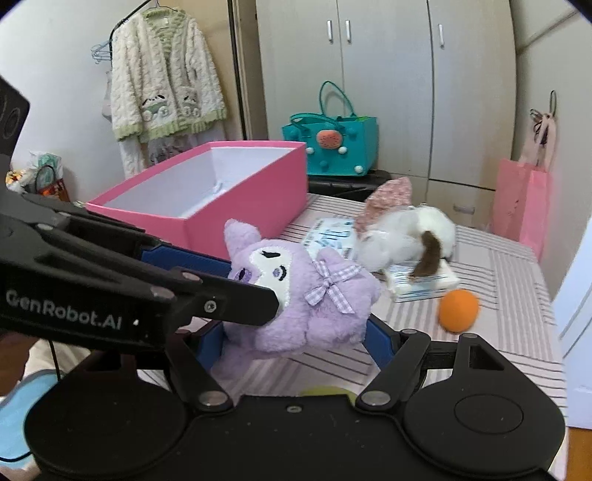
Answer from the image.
Operator: Depth to the pink box at 259,200, please.
A: 18.0cm B: 32.3cm C: 58.0cm D: 104.0cm
Robot: B: 32.3cm
Operator: Could you figure out which of the pink floral pouch at 392,192 and the orange ball at 459,309 is farther away?
A: the orange ball B: the pink floral pouch
Robot: B: the pink floral pouch
Operator: For the teal bag at 333,147 and the white plush animal at 407,229, whose distance to the camera is larger?
A: the teal bag B: the white plush animal
Robot: A: the teal bag
Operator: How far does the camera sit from the spot at 512,256?
A: 47.8cm B: 103.5cm C: 32.5cm D: 70.4cm
Robot: C: 32.5cm
Operator: What is the distance between the camera and the spot at 183,259?
A: 14.5cm B: 7.2cm
Robot: A: 14.5cm
